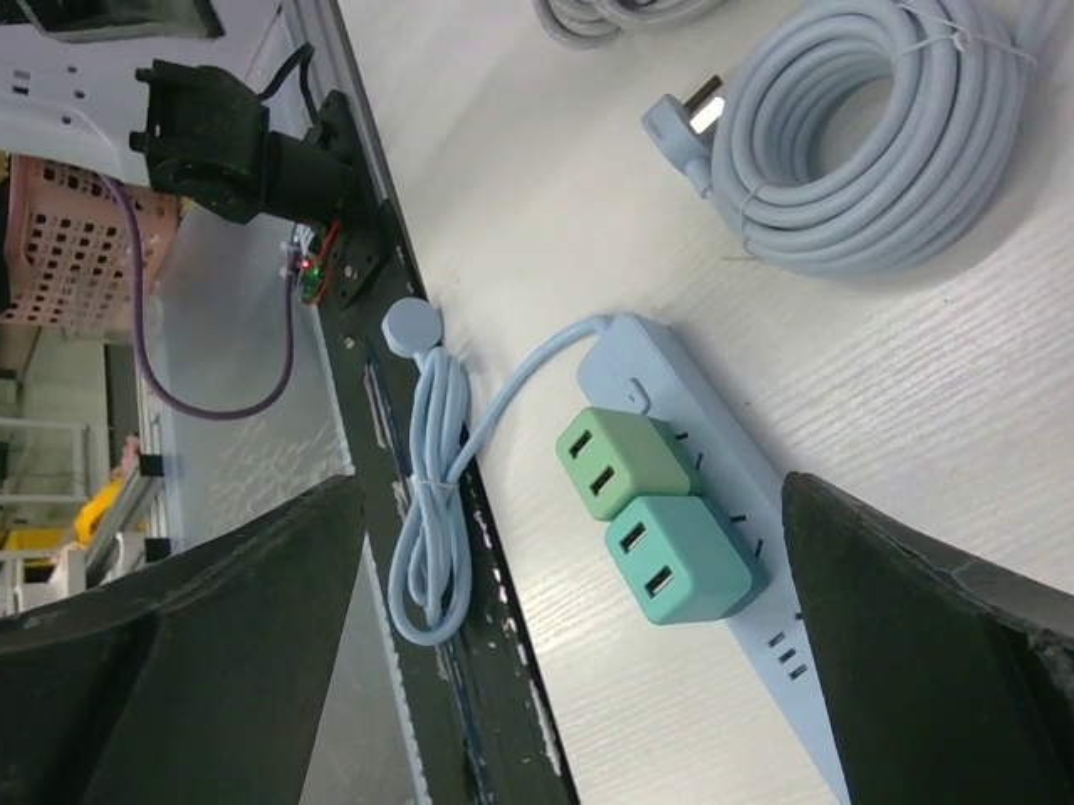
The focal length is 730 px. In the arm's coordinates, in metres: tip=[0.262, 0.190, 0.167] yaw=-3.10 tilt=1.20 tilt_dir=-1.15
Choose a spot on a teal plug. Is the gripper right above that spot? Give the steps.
Teal plug: at (692, 571)
Where the gripper would land: (875, 502)
Offset right in the picture ≈ -0.033 m
Offset up in the picture ≈ -0.023 m
Picture right, in the arm's axes = (cos(yaw), sin(yaw)) = (cos(-3.10), sin(-3.10)) = (-0.999, -0.042)
Picture up, in the arm's axes = (-sin(yaw), cos(yaw)) = (0.042, -0.999)
Move = offset right * picture right + offset up * picture up = -0.033 * (-0.999, -0.042) + (-0.023) * (0.042, -0.999) = (0.032, 0.024) m
Target = tip + move = (0.262, 0.190) + (0.032, 0.024) = (0.294, 0.214) m
Distance to move = sqrt(0.032^2 + 0.024^2) = 0.040 m
Lined up (within 0.02 m)? 0.040 >= 0.02, so no
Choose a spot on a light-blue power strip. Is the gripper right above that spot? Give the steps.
Light-blue power strip: at (636, 376)
Where the gripper would land: (875, 502)
Offset right in the picture ≈ -0.090 m
Offset up in the picture ≈ 0.056 m
Picture right, in the arm's axes = (cos(yaw), sin(yaw)) = (cos(-3.10), sin(-3.10)) = (-0.999, -0.042)
Picture up, in the arm's axes = (-sin(yaw), cos(yaw)) = (0.042, -0.999)
Move = offset right * picture right + offset up * picture up = -0.090 * (-0.999, -0.042) + 0.056 * (0.042, -0.999) = (0.092, -0.052) m
Target = tip + move = (0.262, 0.190) + (0.092, -0.052) = (0.354, 0.138) m
Distance to move = sqrt(0.092^2 + (-0.052)^2) = 0.106 m
Lined up (within 0.02 m)? 0.106 >= 0.02, so no
